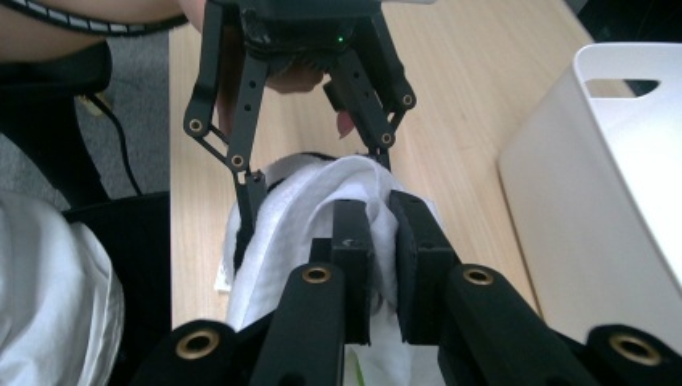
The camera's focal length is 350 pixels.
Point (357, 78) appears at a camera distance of 16.7cm.
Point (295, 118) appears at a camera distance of 40.9cm.
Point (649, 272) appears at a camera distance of 21.5cm.
